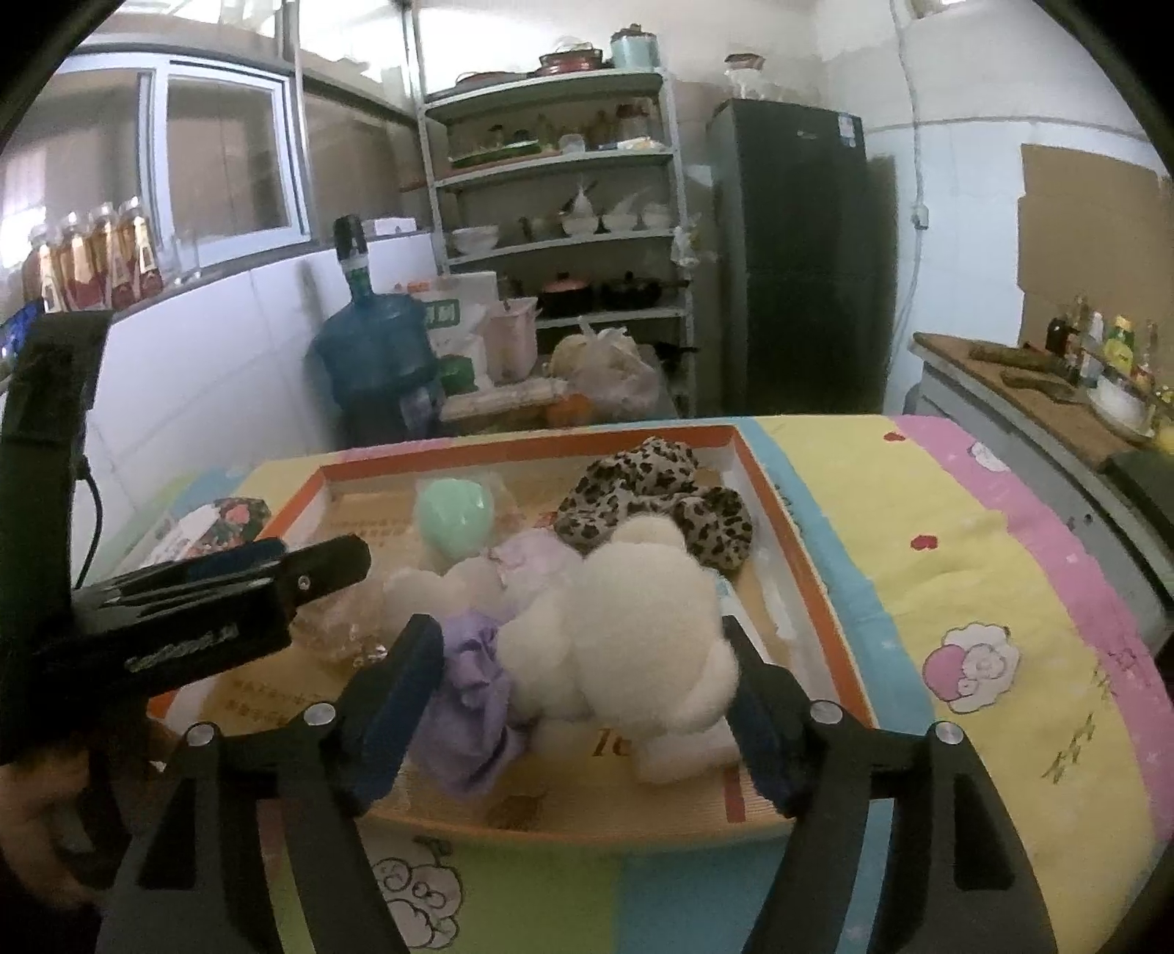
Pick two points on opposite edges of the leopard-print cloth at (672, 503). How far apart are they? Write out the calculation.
True span ≈ 8.8 cm
Endpoints: (573, 487), (750, 516)
Span in pixels = sqrt((750 - 573)^2 + (516 - 487)^2) = 179 px
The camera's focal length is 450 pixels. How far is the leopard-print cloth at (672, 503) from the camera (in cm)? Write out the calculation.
Depth = focal length * true span / span in pixels = 450 * 8.8 / 179 = 22.1 cm
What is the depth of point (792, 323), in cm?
155.2
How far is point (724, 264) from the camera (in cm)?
169.2
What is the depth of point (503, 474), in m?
0.296
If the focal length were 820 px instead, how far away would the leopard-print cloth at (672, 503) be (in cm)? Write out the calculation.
Depth = focal length * true span / span in pixels = 820 * 8.8 / 179 = 40.3 cm
